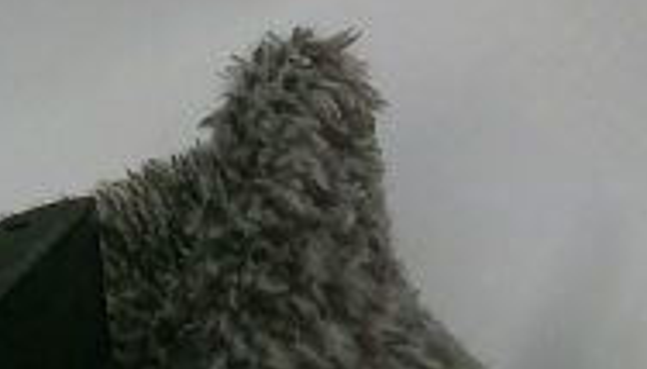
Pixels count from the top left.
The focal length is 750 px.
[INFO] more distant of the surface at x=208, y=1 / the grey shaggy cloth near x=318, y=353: The surface at x=208, y=1
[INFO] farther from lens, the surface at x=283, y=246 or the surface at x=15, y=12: The surface at x=15, y=12
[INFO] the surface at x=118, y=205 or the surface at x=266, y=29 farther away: The surface at x=266, y=29
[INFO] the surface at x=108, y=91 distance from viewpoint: 17 centimeters
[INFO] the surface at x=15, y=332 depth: 8 centimeters
